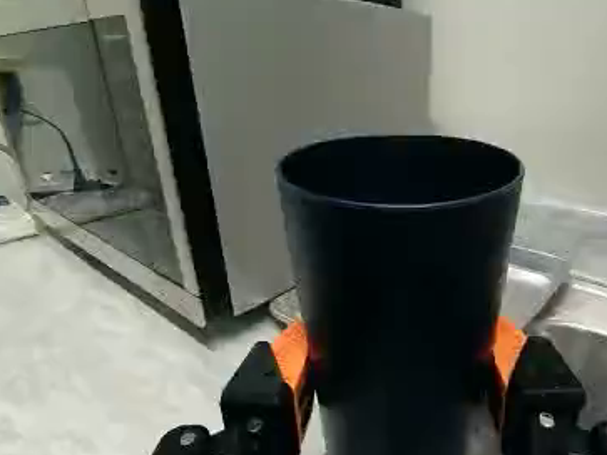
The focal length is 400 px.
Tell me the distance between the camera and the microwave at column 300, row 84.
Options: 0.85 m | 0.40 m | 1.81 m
0.40 m
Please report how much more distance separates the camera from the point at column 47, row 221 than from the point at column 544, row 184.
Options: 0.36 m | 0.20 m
0.20 m
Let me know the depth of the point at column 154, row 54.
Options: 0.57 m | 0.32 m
0.32 m
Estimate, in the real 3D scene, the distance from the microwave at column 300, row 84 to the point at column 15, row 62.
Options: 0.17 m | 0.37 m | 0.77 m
0.37 m
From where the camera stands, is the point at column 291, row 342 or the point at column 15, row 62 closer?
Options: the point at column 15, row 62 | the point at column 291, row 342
the point at column 291, row 342
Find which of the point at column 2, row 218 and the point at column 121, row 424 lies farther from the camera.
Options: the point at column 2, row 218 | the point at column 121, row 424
the point at column 2, row 218
